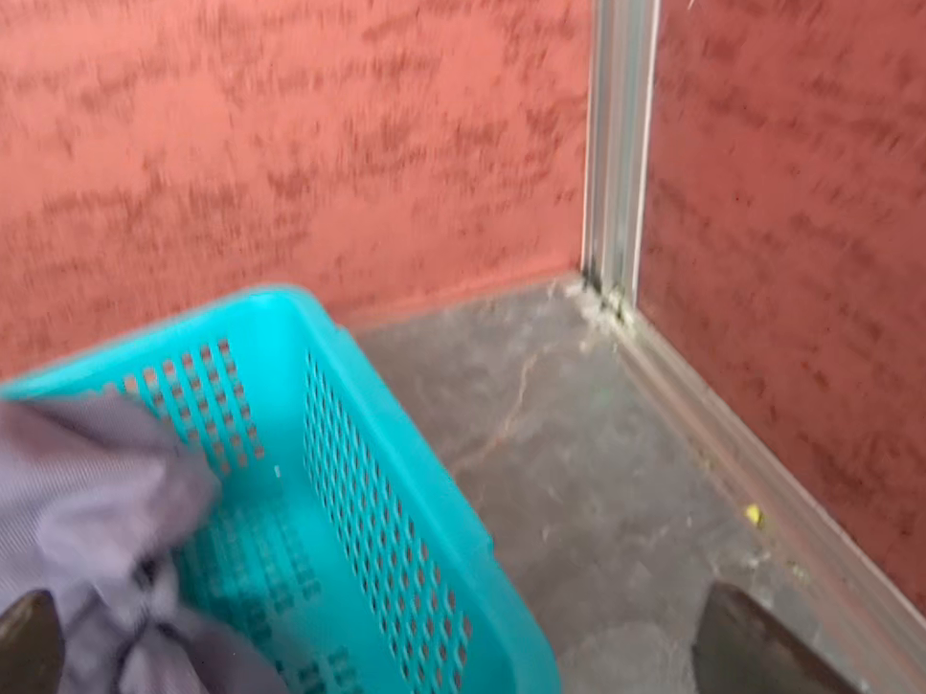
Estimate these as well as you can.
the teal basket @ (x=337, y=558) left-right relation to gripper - Left
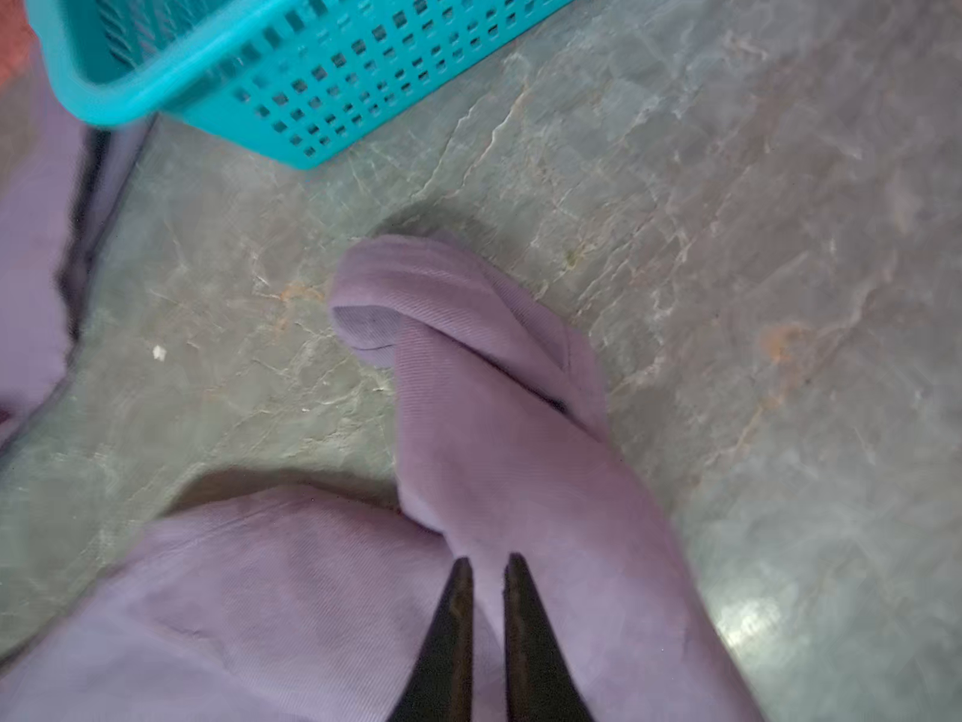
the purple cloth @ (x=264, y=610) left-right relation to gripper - Left
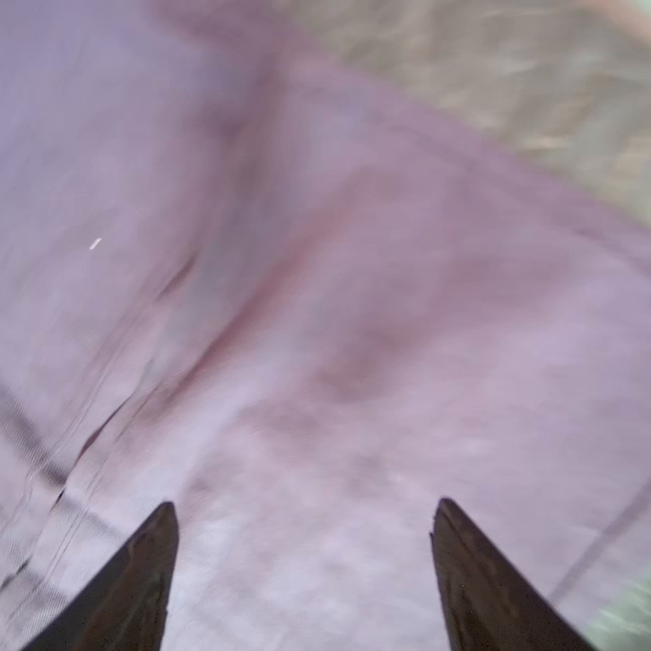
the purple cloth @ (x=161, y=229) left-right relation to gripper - Left
